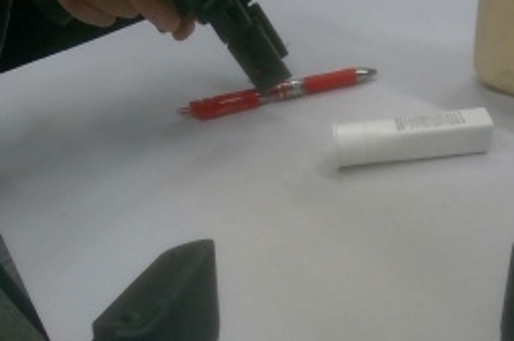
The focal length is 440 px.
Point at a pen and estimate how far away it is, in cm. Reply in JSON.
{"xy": [232, 102], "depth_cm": 31.8}
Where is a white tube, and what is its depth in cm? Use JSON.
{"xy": [452, 132], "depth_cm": 24.3}
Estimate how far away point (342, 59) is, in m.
0.358
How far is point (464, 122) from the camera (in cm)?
24.3
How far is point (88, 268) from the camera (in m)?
0.232
